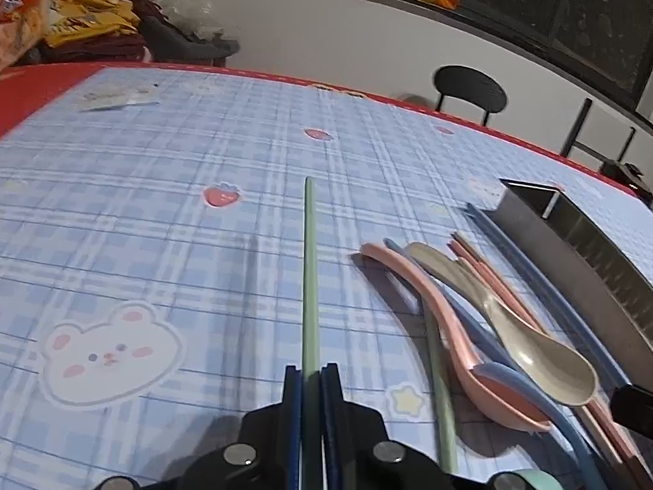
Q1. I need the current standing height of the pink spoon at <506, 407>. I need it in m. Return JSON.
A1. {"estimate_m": 0.02}

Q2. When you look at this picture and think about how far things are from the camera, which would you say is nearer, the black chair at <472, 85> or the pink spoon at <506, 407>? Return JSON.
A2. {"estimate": "pink spoon"}

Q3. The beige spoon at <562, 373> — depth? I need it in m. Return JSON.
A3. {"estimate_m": 0.18}

